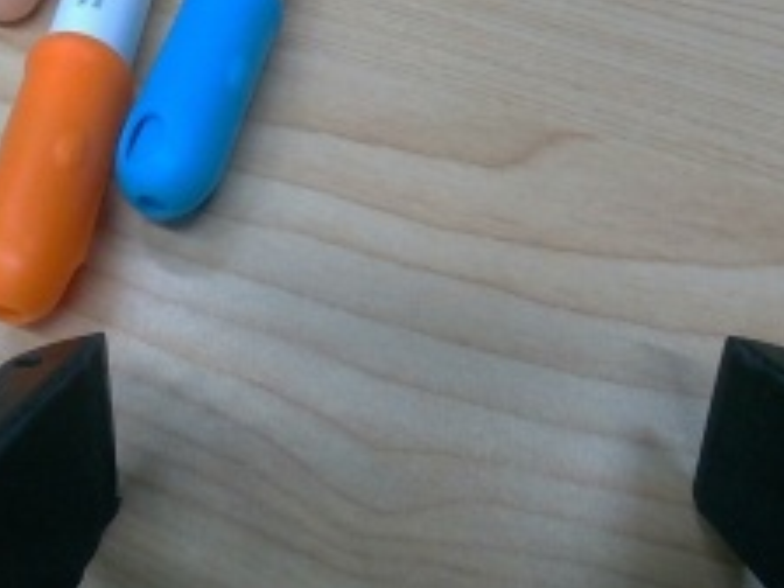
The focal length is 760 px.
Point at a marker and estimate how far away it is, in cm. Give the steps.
Position in the image: (47, 180)
Edge pixels: (14, 103), (118, 134)
Apparent size = sqrt((118 - 14)^2 + (134 - 103)^2) = 109 px
Physical size: about 1.6 cm
Depth = focal length * physical size / apparent size = 760 * 1.6 / 109 = 11.2 cm
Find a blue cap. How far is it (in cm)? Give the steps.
Position in the image: (190, 110)
Edge pixels: (153, 71), (243, 111)
Apparent size = sqrt((243 - 153)^2 + (111 - 71)^2) = 98 px
Physical size: about 1.5 cm
Depth = focal length * physical size / apparent size = 760 * 1.5 / 98 = 11.6 cm
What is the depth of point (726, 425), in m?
0.085
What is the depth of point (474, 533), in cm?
10.1
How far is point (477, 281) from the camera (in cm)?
11.8
